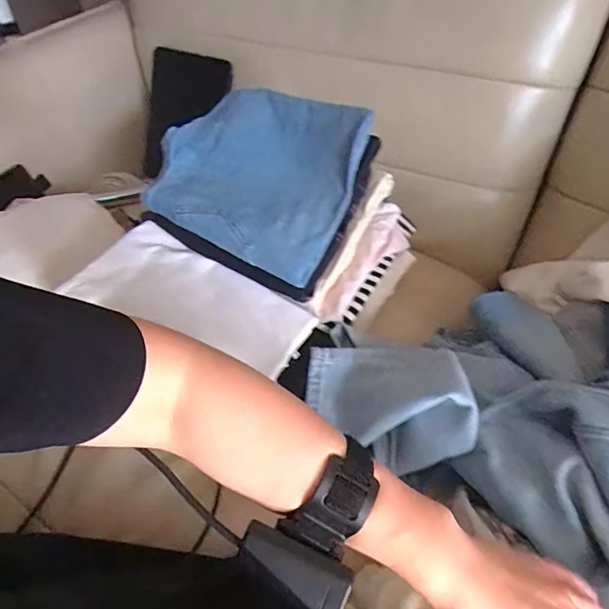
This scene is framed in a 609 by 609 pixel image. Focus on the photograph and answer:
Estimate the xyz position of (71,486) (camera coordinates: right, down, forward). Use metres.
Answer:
(-0.246, 0.191, 0.479)

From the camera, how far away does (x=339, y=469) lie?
28.0 centimetres

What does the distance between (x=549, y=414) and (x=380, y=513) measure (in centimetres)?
22.9

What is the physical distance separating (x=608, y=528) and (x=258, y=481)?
0.281 m

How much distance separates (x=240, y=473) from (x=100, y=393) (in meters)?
0.096

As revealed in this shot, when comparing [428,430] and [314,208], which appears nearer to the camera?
[428,430]

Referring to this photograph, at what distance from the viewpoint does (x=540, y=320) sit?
55.9 cm

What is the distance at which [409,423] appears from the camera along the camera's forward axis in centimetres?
44.9

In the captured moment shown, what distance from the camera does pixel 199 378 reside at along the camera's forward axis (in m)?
0.275

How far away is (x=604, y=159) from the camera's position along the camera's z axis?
24.90 inches

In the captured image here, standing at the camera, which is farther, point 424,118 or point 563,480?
point 424,118

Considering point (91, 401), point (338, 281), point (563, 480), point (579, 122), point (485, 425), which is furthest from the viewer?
point (579, 122)

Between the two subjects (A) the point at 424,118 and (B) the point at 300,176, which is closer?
(B) the point at 300,176

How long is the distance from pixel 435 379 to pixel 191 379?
10.74 inches

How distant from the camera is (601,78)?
2.038 feet

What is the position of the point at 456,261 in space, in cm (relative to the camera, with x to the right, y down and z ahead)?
(27.1, -7.7, 81.3)

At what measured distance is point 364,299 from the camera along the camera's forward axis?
0.574 meters

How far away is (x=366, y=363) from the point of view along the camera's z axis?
0.498 metres

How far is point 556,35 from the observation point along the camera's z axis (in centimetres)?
66.0

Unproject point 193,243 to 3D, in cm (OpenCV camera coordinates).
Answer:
(-13.3, -7.3, 54.6)

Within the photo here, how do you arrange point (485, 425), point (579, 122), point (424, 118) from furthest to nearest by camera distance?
point (424, 118) > point (579, 122) > point (485, 425)

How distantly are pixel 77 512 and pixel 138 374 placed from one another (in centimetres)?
31.7

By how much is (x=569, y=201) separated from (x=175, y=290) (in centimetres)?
59.7
